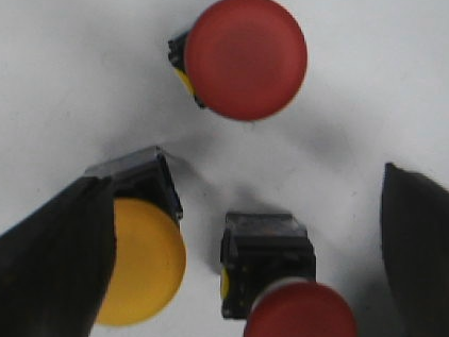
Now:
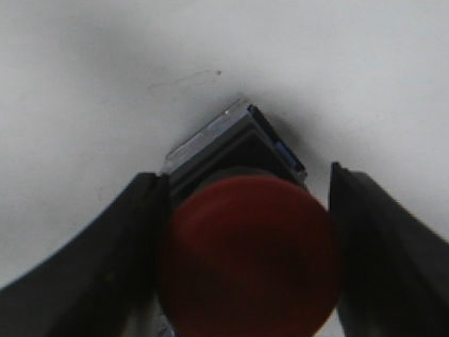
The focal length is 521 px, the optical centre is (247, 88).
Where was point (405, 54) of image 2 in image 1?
out of view
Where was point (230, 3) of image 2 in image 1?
out of view
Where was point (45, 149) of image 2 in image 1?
[59, 20]
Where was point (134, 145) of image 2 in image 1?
[129, 21]
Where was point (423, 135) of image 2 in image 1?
[357, 28]
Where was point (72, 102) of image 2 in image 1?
out of view
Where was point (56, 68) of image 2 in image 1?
out of view
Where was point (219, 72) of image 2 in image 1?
out of view
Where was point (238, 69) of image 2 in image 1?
out of view
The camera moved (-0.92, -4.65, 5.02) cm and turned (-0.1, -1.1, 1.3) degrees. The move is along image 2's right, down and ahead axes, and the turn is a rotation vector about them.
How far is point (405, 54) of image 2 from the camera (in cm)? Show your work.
Match in image 1: out of view, so can't triangulate
Depth ~ 18.4 cm
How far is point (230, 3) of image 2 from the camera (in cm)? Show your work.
Match in image 1: out of view, so can't triangulate
Depth ~ 17.2 cm
